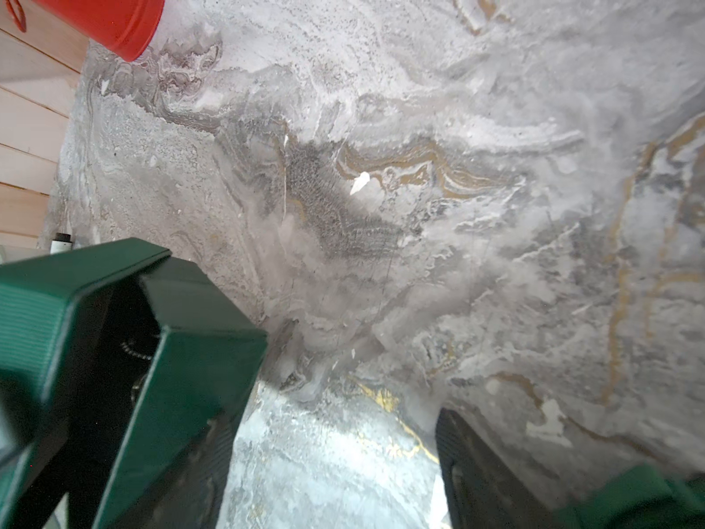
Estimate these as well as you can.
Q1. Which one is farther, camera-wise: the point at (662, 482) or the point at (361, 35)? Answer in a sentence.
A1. I think the point at (361, 35).

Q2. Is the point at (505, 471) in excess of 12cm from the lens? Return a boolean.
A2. false

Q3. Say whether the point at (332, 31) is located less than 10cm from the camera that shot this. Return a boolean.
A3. false

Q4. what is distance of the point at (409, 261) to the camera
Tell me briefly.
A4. Close to 13.5cm.

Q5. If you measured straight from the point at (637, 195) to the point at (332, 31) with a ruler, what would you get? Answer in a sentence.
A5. That's roughly 16.8cm.

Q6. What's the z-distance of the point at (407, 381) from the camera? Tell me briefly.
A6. 12.9cm or so.

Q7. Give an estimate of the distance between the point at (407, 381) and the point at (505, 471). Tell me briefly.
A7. Close to 5.8cm.

